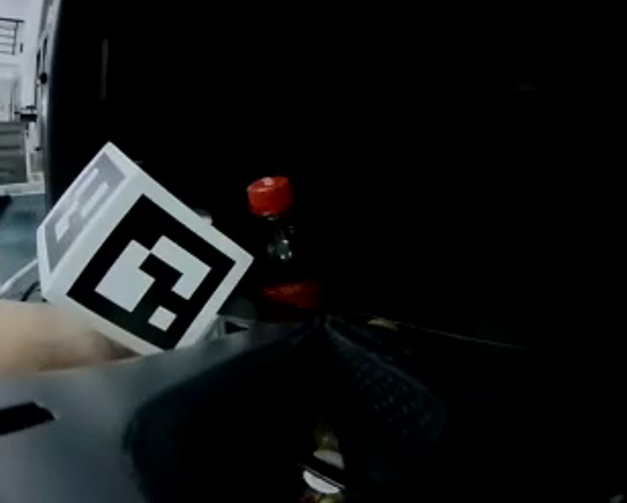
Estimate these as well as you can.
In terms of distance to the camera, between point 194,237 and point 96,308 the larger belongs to point 194,237.
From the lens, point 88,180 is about 0.132m away.
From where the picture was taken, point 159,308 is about 0.131m away.
